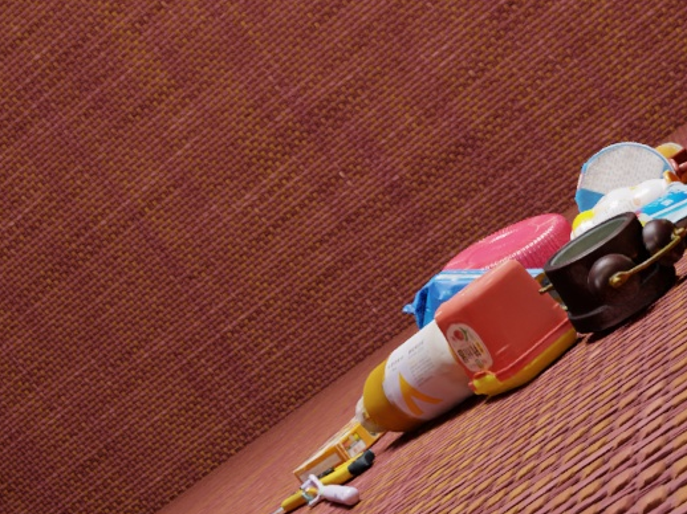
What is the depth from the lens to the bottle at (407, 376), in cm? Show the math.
Edge pixels: (356, 419), (453, 355)
Real size across the line of sight ≈ 9.7 cm
Size in the image = √((453 − 356)² + (419 − 355)²) = 116 px
Focal length ≈ 1220 px
Depth = focal length × real size ÷ size in the image = 1220 × 9.7 ÷ 116 = 102.0 cm
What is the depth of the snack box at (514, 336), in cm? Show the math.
Edge pixels: (458, 363), (551, 296)
Real size across the line of sight ≈ 8.5 cm
Size in the image = √((551 − 458)² + (363 − 296)²) = 115 px
Depth = focal length × real size ÷ size in the image = 1220 × 8.5 ÷ 115 = 90.2 cm
